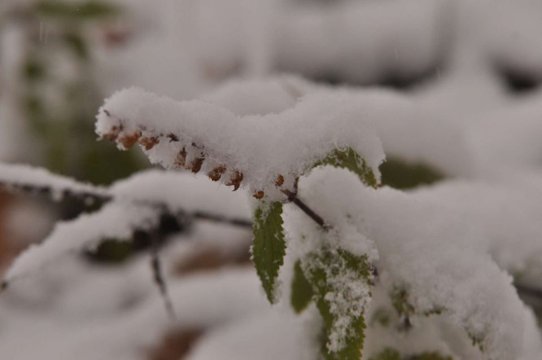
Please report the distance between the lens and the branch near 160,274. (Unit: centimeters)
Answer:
41.0
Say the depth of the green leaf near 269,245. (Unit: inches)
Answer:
12.0
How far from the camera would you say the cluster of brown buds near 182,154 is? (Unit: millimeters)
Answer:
275
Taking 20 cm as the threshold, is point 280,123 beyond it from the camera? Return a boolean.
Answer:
true
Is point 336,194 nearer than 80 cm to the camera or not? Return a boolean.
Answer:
true
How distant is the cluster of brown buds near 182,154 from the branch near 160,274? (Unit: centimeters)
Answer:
15.0
